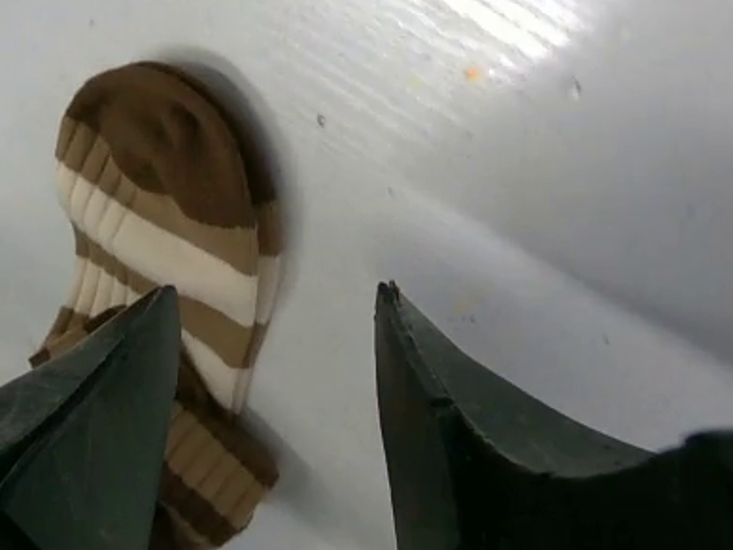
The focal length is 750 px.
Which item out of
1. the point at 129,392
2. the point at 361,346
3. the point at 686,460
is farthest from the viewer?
the point at 361,346

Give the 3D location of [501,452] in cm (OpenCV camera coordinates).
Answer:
(1.2, 1.6, 7.0)

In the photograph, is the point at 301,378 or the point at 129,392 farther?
the point at 301,378

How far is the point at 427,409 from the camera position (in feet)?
0.291

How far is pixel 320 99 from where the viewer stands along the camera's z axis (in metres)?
0.180

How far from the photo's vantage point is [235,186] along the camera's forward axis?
0.638 feet

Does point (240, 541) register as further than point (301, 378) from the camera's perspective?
Yes

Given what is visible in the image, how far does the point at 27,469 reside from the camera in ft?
0.226

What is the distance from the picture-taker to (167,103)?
0.642 ft

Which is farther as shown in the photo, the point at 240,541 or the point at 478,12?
the point at 240,541

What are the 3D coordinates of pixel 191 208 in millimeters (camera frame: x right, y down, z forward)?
(-50, -19, 208)

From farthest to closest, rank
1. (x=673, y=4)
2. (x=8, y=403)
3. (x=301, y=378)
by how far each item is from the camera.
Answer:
1. (x=301, y=378)
2. (x=673, y=4)
3. (x=8, y=403)

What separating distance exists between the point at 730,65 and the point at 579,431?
0.079 m

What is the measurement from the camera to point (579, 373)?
174 mm

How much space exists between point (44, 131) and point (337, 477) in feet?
0.521

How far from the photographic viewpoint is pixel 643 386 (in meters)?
0.166

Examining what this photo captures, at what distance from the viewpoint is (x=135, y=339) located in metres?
0.111

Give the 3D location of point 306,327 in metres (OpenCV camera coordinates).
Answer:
(-0.018, 0.015, 0.221)

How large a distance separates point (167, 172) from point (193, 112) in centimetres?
2.3

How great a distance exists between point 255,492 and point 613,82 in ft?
0.560

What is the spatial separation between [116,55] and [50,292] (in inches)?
5.22

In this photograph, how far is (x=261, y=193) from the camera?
20.6 centimetres

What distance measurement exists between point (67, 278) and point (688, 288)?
234mm
